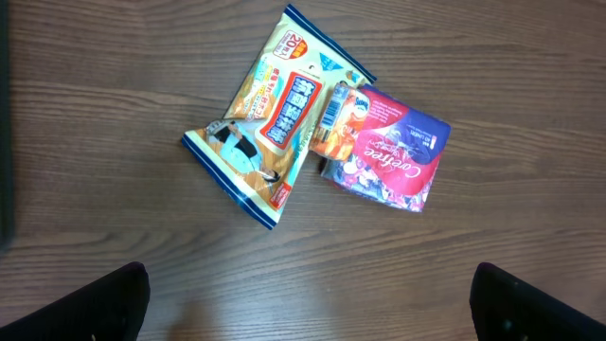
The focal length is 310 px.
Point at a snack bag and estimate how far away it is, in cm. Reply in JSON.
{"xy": [249, 148], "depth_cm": 33.4}
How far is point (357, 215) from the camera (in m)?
0.418
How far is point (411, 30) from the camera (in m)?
0.416
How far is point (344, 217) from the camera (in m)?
0.414
